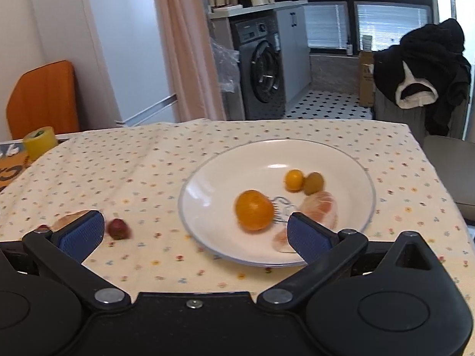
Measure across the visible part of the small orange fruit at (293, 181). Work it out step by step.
True size ≈ 2.8 cm
Edges: (290, 192), (297, 169)
Size in pixels = sqrt((297 - 290)^2 + (192 - 169)^2) = 24 px
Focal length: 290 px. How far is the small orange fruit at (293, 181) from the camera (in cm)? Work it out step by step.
Distance = focal length * true size / size in pixels = 290 * 2.8 / 24 = 33.8 cm
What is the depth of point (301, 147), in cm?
35.1
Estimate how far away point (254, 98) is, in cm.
182.3
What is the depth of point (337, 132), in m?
0.43
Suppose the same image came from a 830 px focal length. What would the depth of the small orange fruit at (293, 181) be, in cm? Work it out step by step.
Distance = focal length * true size / size in pixels = 830 * 2.8 / 24 = 96.8 cm
